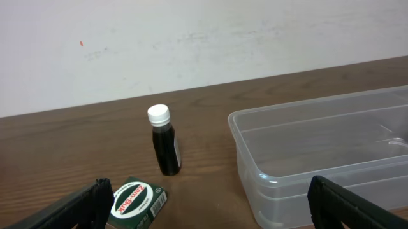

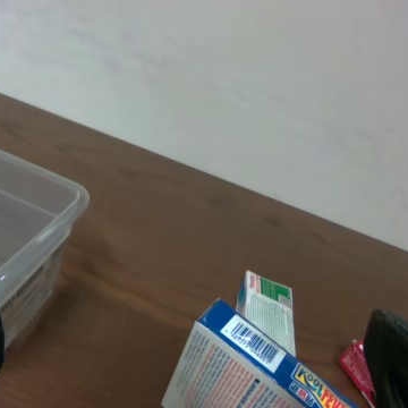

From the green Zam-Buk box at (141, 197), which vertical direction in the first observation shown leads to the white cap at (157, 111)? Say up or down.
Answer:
up
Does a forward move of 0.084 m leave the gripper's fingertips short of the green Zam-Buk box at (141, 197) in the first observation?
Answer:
yes
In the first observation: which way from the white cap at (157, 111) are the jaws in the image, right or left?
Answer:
right
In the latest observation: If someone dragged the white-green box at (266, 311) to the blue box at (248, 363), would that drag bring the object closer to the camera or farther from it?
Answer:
closer
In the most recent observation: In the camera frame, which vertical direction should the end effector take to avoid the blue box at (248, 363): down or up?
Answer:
up
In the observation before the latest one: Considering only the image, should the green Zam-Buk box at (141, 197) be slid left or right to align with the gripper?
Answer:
right
